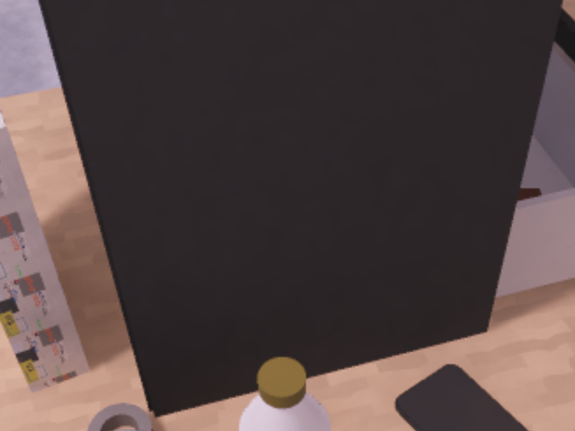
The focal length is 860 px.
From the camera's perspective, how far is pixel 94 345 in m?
0.79

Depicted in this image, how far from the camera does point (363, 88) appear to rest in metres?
0.55

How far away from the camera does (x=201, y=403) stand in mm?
735

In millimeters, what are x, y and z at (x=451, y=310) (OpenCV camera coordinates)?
(141, 82, 747)

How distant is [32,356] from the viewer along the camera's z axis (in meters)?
0.72

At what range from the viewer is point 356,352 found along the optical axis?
750mm

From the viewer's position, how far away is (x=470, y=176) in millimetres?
638

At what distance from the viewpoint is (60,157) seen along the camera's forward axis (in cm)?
98.3

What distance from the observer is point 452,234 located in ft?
2.22

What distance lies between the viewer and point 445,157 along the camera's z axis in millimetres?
617
